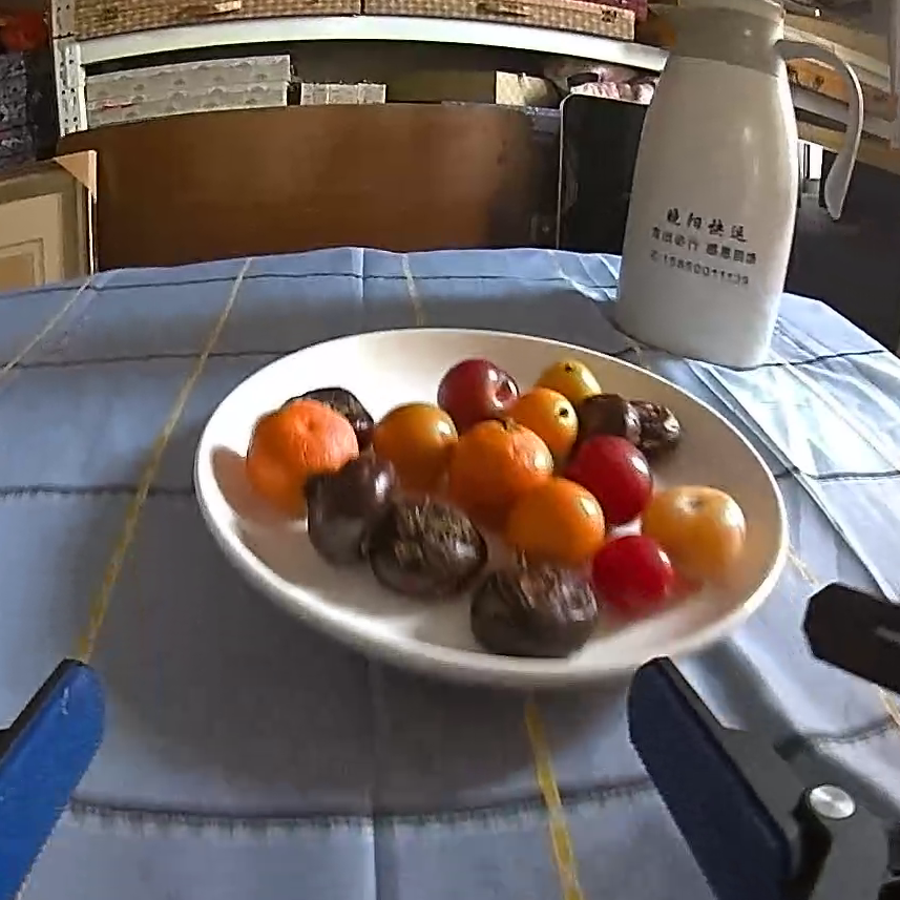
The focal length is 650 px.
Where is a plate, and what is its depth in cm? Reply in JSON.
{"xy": [382, 367], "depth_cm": 36.0}
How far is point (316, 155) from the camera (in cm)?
106.9
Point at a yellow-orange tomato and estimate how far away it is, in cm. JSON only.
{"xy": [540, 410], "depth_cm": 27.8}
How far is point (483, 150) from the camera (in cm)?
107.8
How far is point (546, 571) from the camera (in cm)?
20.7
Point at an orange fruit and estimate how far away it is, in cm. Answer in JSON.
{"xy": [300, 438], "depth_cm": 25.0}
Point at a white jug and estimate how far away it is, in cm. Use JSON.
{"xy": [715, 191], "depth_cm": 37.5}
